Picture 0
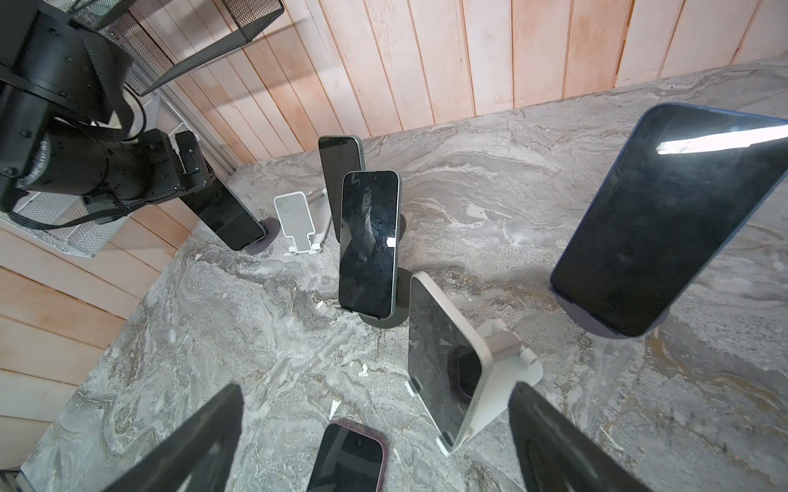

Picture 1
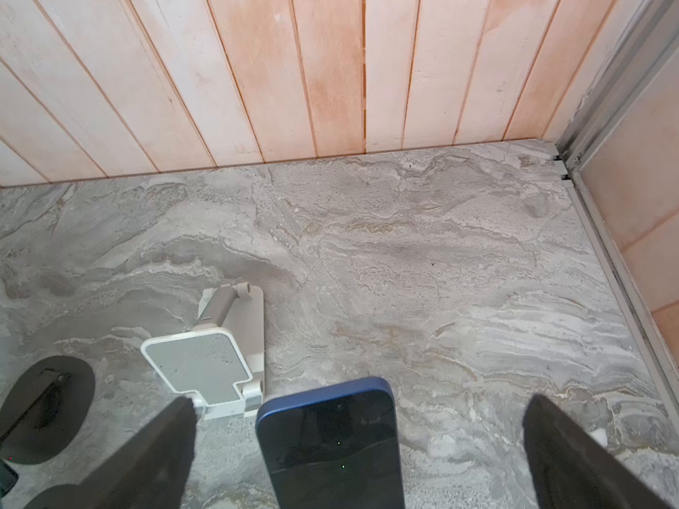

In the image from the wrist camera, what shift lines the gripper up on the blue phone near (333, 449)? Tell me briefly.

Translate 1 centimetre to the left and 9 centimetres down.

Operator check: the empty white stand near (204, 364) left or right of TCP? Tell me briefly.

Left, no doubt.

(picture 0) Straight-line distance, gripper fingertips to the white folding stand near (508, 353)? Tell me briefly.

19 centimetres in a straight line.

